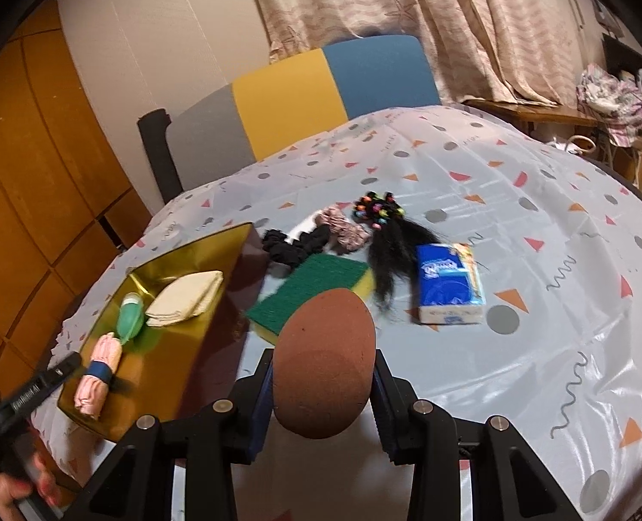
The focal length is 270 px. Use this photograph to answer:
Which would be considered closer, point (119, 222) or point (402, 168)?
point (402, 168)

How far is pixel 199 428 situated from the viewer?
0.057 meters

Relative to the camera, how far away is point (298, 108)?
87.0cm

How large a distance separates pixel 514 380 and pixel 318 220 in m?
0.259

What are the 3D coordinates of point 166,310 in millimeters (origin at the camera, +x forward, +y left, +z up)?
(284, 192, -58)

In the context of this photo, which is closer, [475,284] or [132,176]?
[475,284]

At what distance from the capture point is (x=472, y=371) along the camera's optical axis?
15.5 cm

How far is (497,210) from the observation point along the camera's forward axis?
0.284 metres

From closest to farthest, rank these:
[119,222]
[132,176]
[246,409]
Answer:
[246,409], [119,222], [132,176]

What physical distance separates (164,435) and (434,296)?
19.3 cm

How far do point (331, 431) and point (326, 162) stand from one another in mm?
646

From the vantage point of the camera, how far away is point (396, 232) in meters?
0.265

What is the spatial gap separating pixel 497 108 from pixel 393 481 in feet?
3.544

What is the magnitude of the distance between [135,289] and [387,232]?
0.421m

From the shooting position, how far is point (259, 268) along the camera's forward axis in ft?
0.992

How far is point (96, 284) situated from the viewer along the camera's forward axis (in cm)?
59.4

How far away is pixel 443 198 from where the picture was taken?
1.108 ft

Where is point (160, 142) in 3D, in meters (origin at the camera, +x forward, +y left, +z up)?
(1.018, 0.769, 0.596)

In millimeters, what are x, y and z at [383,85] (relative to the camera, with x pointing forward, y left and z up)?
(803, -225, 652)

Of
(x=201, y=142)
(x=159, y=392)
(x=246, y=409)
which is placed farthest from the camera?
(x=201, y=142)

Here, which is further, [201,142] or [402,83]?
[201,142]

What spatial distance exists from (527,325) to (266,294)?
264 millimetres

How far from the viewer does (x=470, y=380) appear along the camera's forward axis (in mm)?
150
